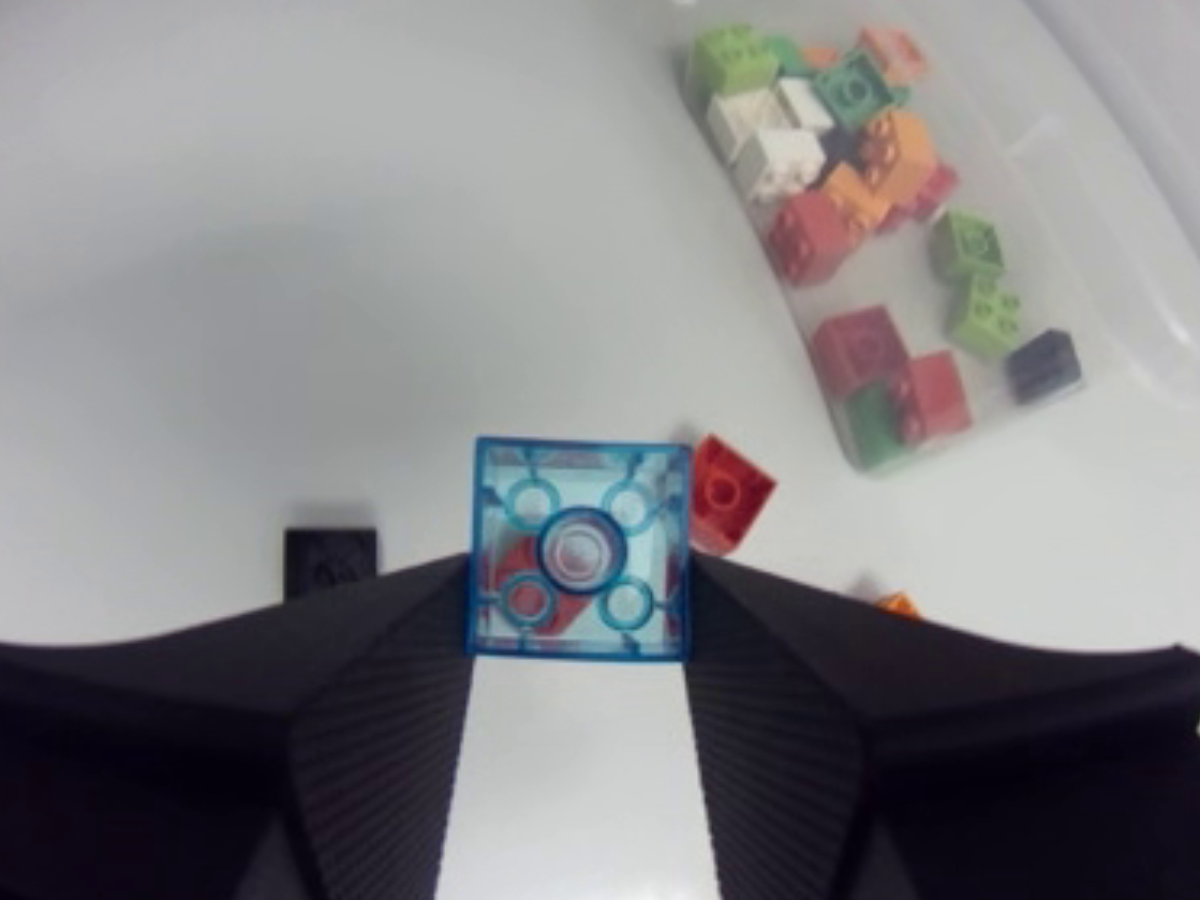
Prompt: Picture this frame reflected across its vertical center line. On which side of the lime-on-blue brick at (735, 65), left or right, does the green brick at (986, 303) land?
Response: left

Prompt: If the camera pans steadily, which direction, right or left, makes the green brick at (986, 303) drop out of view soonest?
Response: left

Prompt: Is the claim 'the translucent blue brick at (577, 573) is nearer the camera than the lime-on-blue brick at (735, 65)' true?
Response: yes

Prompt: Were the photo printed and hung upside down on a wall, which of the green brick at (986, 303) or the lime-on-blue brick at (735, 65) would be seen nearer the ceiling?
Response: the green brick

